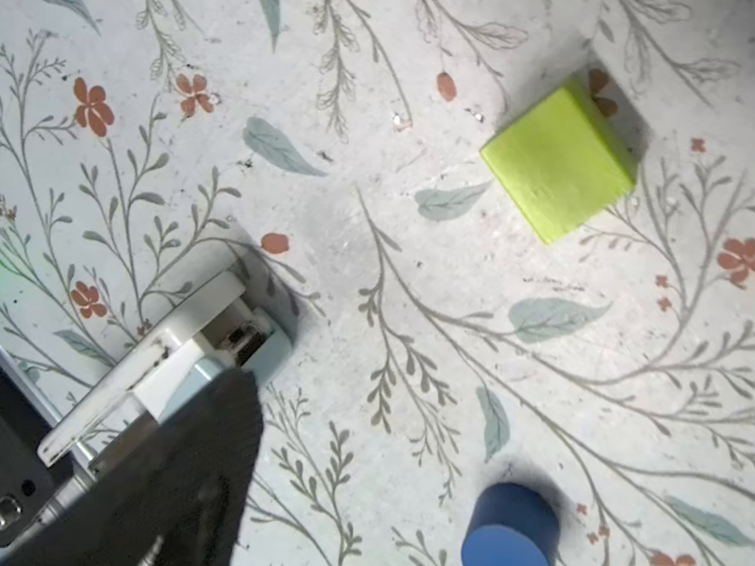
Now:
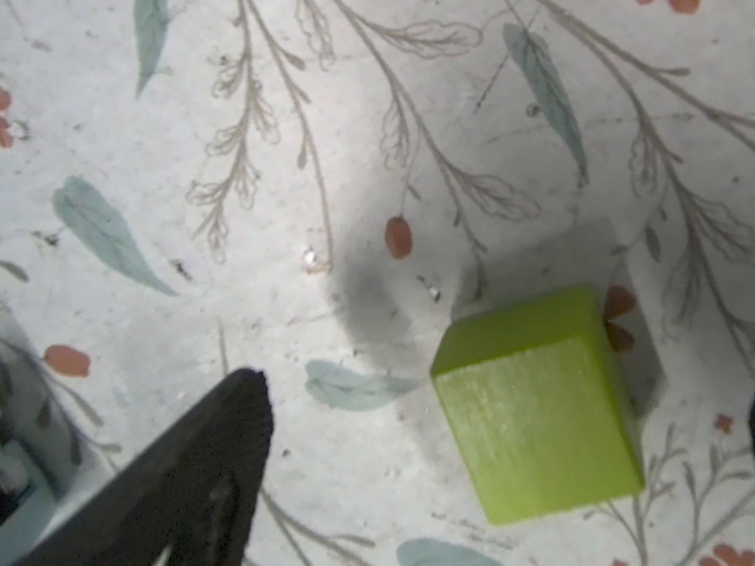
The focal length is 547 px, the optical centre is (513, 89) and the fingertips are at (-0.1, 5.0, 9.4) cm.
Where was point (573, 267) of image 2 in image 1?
[560, 65]
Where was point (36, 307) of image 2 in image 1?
[249, 213]
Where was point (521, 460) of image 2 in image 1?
[550, 191]
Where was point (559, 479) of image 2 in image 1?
[579, 196]
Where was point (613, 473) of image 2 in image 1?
[611, 180]
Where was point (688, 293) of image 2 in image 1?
[641, 57]
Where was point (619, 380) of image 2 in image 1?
[612, 133]
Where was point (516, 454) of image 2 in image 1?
[546, 187]
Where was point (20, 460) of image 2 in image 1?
[264, 317]
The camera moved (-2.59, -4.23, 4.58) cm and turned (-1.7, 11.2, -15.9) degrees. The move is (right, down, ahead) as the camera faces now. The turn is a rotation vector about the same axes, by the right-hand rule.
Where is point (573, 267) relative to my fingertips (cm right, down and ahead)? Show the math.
In image 1: (560, 65)
Lens distortion: small
With the camera's turn undone = (560, 65) rotated by (1.7, -11.2, 15.9) degrees = (461, 48)
Shift in y = 48 - 267 = -219 px
Pixels from centre = 48 - 89 = -41 px
Depth = (focal length × move down - pixels from centre × move ahead) / shift = (547 × (-4.23) - (-41) × 4.58) / (-219) = (-2313.81 - (-187.78)) / (-219) = -2126.03 / (-219) = 9.7 cm
Right of the camera ≈ 1.1 cm
Down from the camera ≈ 3.0 cm
Offset = (right, down, depth) - fingertips = (1.1, 3.0, 9.7) - (-0.1, 5.0, 9.4) = (1.2, -2.0, 0.3) cm
Is that point where the fingertips would close? maybe
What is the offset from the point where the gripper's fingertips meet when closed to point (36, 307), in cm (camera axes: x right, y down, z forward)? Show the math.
In image 1: (249, 213)
Lens distortion: small
With the camera's turn undone = (249, 213) rotated by (1.7, -11.2, 15.9) degrees = (78, 109)
Shift in y = 109 - 307 = -198 px
Pixels from centre = 109 - 89 = 20 px
Depth = (focal length × move down - pixels from centre × move ahead) / shift = (547 × (-4.23) - 20 × 4.58) / (-198) = (-2313.81 - 91.6) / (-198) = -2405.41 / (-198) = 12.1 cm
Right of the camera ≈ -10.6 cm
Down from the camera ≈ 4.5 cm
Offset = (right, down, depth) - fingertips = (-10.6, 4.5, 12.1) - (-0.1, 5.0, 9.4) = (-10.5, -0.5, 2.7) cm
Is that point where the fingertips would close? no
